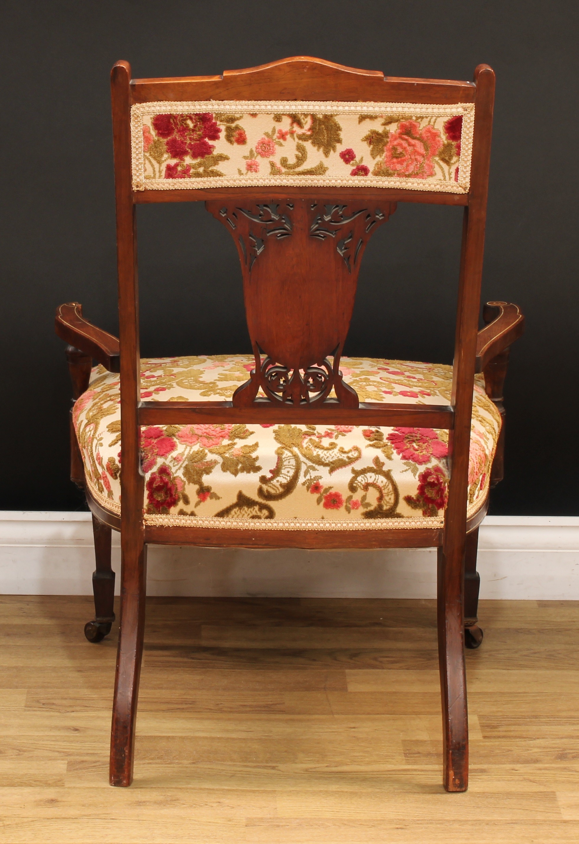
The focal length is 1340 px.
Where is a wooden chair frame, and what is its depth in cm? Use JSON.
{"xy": [324, 412], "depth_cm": 164.7}
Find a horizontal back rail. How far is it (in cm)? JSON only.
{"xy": [303, 86], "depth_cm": 151.3}
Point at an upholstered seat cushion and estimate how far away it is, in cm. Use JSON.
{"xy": [283, 452], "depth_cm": 169.4}
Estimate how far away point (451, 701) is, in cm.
174.7
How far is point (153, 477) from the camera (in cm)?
170.4
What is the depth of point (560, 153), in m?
2.220
